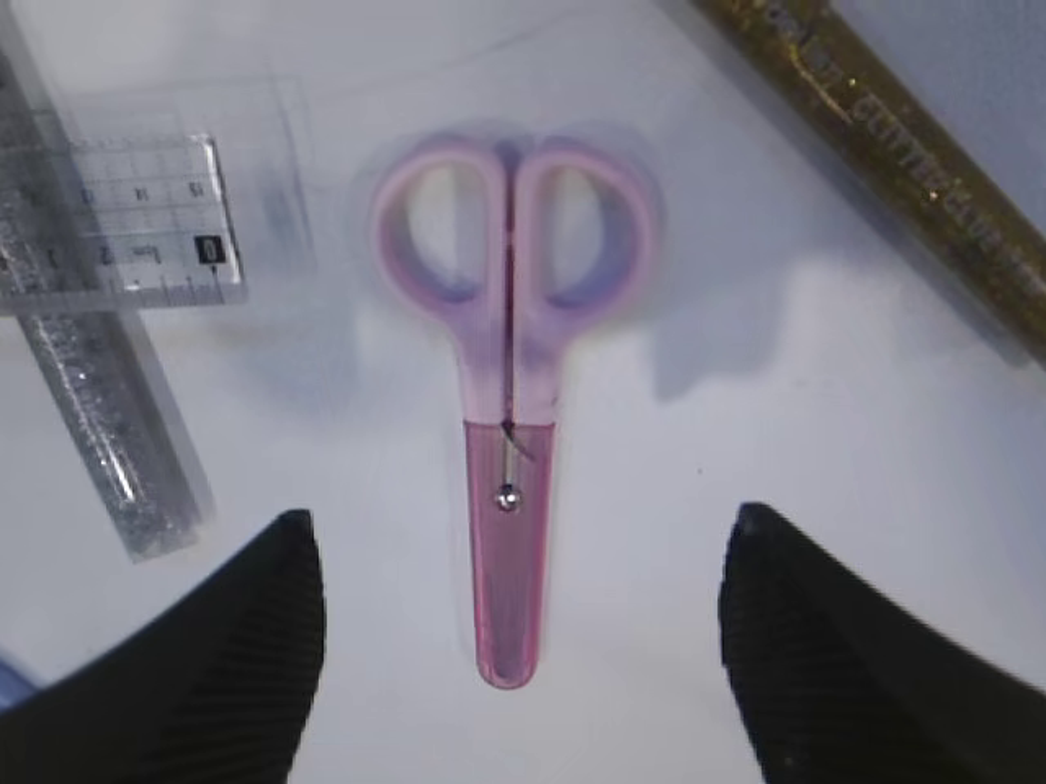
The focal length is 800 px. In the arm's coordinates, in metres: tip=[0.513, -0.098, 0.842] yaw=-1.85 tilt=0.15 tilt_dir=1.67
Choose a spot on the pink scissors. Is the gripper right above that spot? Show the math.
Pink scissors: at (510, 410)
Going straight down, the gripper lands at: (543, 392)
Offset right in the image ≈ -0.006 m
Offset up in the image ≈ -0.005 m
Image right, in the arm's axes = (cos(yaw), sin(yaw)) = (cos(-1.85), sin(-1.85)) = (-0.276, -0.961)
Image up, in the arm's axes = (-sin(yaw), cos(yaw)) = (0.961, -0.276)
Move = offset right × image right + offset up × image up = -0.006 × (-0.276, -0.961) + (-0.005) × (0.961, -0.276) = (-0.003, 0.007) m
Target = tip + move = (0.513, -0.098) + (-0.003, 0.007) = (0.510, -0.091) m
Distance to move = √((-0.003)² + 0.007²) = 0.008 m
Lined up (within 0.02 m)? 0.008 < 0.02, so yes
